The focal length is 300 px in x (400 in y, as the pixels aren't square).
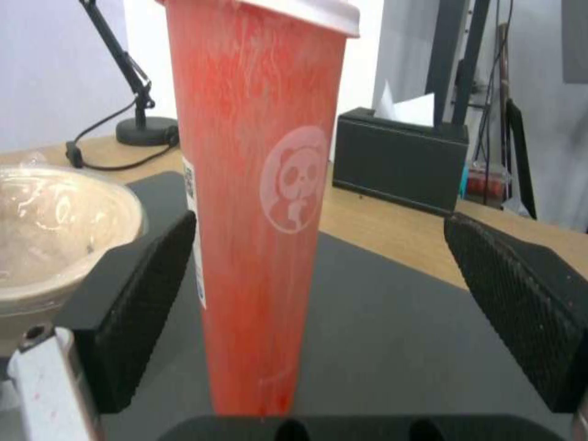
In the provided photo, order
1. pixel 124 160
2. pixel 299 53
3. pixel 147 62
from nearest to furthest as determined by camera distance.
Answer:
pixel 299 53, pixel 124 160, pixel 147 62

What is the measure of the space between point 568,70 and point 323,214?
1646 millimetres

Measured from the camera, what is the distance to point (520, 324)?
0.086 metres

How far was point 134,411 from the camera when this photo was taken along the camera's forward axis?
0.630ft

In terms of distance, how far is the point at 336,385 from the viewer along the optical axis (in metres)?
0.217

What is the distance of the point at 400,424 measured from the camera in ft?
0.157

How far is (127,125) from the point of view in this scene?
68.8 centimetres

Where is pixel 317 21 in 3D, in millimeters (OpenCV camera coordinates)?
(8, -53, 105)

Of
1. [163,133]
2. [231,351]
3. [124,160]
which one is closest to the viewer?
[231,351]

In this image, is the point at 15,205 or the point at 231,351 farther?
the point at 15,205

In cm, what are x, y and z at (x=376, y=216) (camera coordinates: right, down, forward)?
(12.4, -0.3, 45.2)

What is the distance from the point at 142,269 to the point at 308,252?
0.084m

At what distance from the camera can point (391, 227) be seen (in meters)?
0.426

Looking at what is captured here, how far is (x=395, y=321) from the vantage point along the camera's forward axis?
273 mm

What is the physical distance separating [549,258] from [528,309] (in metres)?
0.016

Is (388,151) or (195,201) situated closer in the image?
(195,201)

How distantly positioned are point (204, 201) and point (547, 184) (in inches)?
121.20

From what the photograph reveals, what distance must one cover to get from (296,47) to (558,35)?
2.883m

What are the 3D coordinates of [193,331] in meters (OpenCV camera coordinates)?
(-0.085, 0.071, 0.249)

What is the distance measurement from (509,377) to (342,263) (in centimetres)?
16.9

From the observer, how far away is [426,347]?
0.824ft

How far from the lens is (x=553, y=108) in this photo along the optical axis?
2.242 metres

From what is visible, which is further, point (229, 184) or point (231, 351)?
point (231, 351)
